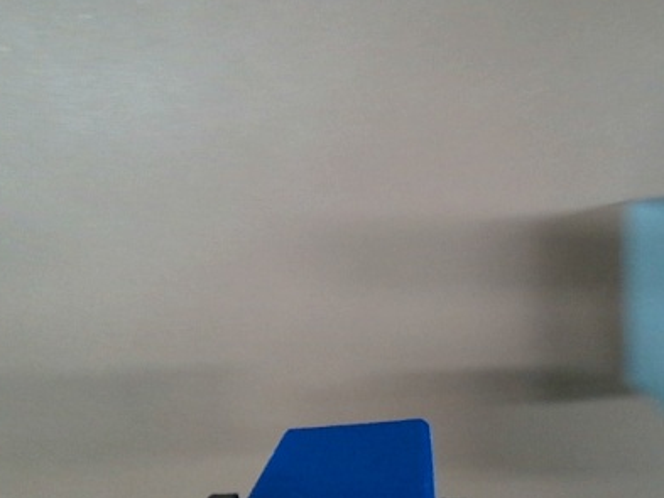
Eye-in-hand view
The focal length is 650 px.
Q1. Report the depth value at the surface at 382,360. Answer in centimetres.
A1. 31.9 cm.

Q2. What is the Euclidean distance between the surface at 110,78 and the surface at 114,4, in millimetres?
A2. 32 mm.

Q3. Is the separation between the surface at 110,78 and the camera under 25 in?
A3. Yes.

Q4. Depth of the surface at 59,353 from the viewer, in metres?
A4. 0.329 m.

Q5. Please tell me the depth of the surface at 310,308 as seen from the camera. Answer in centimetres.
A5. 31.8 cm.

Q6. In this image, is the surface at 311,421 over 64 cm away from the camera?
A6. No.

